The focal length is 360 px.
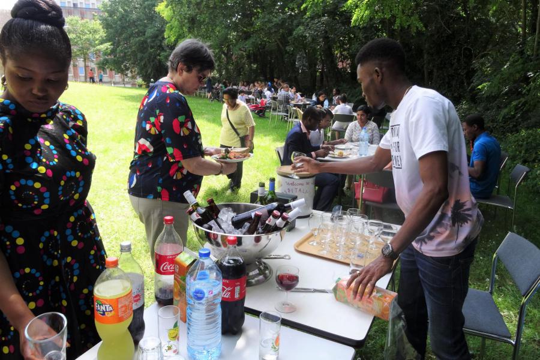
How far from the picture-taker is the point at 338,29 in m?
18.0

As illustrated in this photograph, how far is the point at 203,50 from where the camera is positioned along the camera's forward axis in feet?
7.57

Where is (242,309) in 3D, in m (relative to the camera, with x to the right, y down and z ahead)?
(-0.10, 0.49, 1.37)

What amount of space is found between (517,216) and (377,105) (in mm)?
5019

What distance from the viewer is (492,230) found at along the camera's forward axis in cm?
494

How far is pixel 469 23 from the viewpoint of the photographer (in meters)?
15.0

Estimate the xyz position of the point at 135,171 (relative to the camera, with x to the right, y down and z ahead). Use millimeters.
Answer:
(-895, -58, 2412)

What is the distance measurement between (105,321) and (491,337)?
219 centimetres

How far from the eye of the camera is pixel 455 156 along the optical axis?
1.65 m

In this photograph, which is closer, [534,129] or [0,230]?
[0,230]

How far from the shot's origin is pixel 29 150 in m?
1.34

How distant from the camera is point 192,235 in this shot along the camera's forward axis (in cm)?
450

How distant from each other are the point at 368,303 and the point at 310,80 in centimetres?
2563

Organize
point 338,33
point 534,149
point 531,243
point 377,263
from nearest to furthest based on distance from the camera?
point 377,263 → point 531,243 → point 534,149 → point 338,33

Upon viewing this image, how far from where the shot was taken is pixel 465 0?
13828 millimetres

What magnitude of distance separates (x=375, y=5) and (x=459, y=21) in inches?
330

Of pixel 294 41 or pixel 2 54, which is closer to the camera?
pixel 2 54

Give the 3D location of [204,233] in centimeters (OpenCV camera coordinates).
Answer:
(-30, 24, 166)

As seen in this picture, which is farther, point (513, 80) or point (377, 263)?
point (513, 80)

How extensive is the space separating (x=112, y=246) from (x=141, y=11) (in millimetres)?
35387

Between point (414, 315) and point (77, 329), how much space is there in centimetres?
176

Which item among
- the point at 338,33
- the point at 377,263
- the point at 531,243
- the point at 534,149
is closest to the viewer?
the point at 377,263

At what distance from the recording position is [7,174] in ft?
4.19
